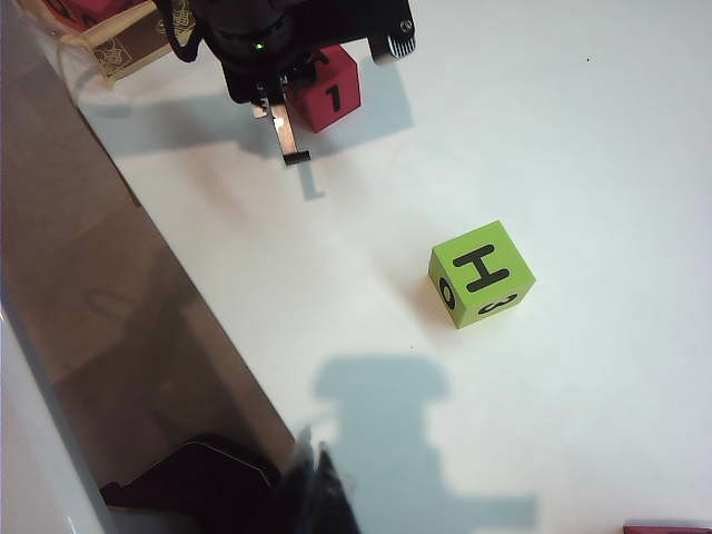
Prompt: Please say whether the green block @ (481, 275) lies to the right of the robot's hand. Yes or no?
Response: Yes

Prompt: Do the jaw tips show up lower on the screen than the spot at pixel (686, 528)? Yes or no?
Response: No

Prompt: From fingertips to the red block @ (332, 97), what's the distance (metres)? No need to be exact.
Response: 0.38

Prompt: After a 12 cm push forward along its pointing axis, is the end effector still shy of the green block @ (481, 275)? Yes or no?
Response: Yes

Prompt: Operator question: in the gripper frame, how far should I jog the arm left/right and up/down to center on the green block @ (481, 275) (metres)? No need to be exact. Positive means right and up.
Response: (0.08, -0.10)

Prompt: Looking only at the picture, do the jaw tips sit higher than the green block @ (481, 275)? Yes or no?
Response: No

